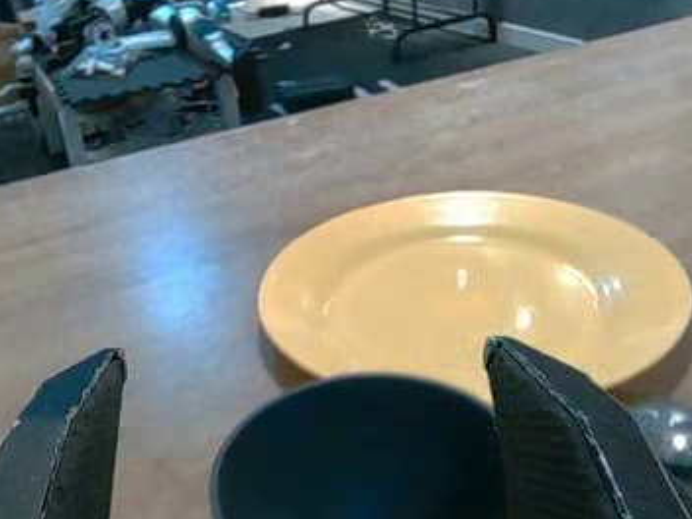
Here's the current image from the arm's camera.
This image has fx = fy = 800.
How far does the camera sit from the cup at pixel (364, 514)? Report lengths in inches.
The distance between the lens and the cup at pixel (364, 514) is 10.3 inches.
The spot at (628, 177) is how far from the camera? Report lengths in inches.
The range from the camera to the spot at (628, 177) is 20.9 inches.
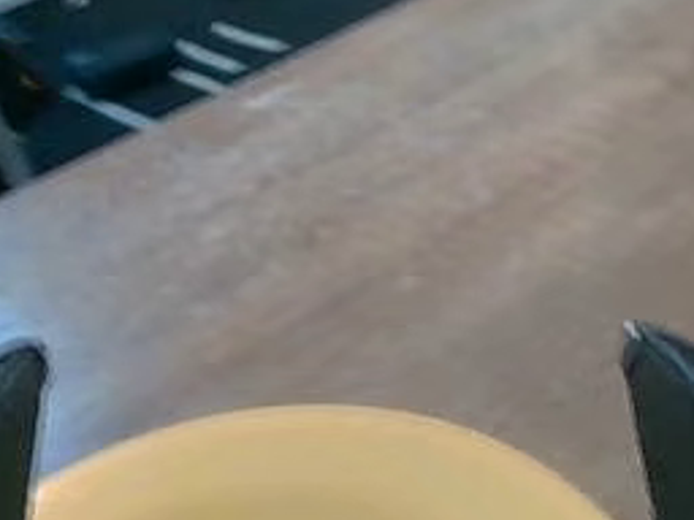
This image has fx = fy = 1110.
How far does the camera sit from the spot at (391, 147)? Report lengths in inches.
The distance between the lens and the spot at (391, 147) is 17.1 inches.
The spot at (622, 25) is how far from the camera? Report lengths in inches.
The range from the camera to the spot at (622, 25) is 19.4 inches.
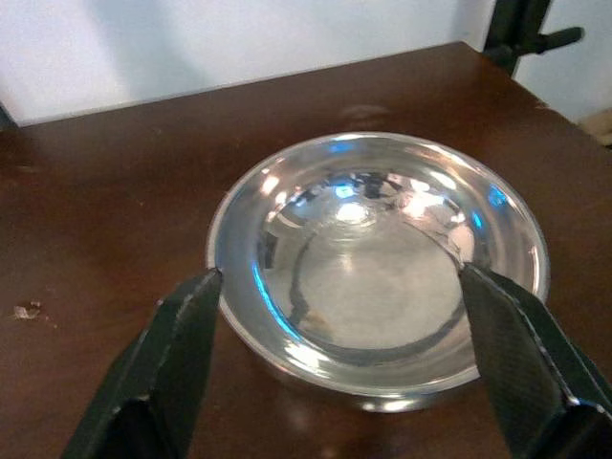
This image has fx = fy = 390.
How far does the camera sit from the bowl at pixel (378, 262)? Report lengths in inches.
The distance between the lens and the bowl at pixel (378, 262) is 9.5 inches.
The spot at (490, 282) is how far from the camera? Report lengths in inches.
The range from the camera to the spot at (490, 282) is 3.6 inches.
